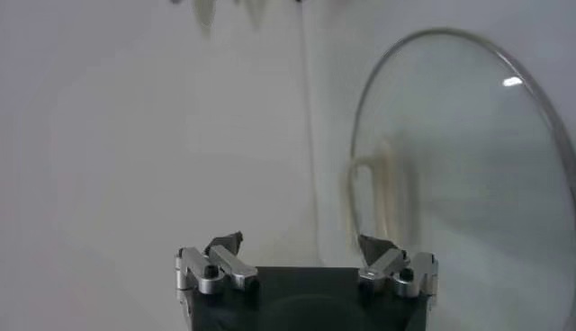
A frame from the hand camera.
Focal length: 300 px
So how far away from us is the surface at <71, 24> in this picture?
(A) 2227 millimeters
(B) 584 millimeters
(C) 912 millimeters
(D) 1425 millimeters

(B) 584 millimeters

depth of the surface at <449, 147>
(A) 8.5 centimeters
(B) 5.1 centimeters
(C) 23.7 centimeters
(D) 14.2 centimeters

(C) 23.7 centimeters

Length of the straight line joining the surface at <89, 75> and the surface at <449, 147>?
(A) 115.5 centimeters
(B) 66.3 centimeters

(B) 66.3 centimeters

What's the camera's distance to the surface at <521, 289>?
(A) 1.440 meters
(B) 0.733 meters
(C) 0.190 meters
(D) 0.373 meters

(C) 0.190 meters

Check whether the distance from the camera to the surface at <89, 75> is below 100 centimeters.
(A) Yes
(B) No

(A) Yes

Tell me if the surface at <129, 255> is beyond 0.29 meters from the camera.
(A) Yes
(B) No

(A) Yes

